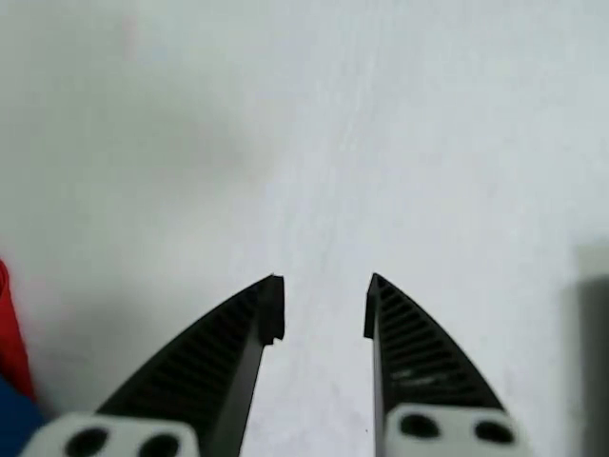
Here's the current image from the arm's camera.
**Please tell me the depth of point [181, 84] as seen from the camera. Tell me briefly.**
180 mm or so.

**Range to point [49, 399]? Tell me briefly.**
Close to 193 mm.

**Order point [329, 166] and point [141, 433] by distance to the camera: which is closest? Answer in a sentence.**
Point [141, 433] sits closer.

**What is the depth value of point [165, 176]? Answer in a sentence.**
It's about 184 mm away.

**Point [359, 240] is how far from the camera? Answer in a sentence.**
It's 187 mm away.

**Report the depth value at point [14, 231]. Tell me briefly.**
Maybe 185 mm.

